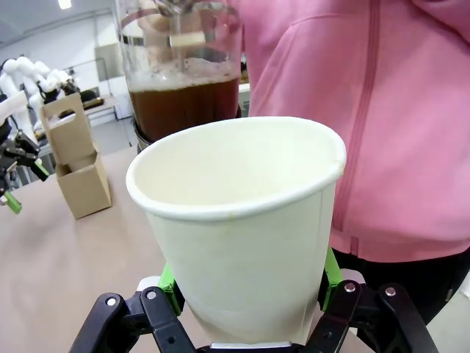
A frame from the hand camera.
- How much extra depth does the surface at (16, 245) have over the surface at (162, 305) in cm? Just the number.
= 30.2
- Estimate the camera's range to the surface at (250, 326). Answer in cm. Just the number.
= 9.5
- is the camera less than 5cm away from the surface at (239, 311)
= No.
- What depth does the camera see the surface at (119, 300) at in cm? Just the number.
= 9.0
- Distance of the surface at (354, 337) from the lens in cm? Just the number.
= 20.9
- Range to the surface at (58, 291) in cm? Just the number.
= 29.6
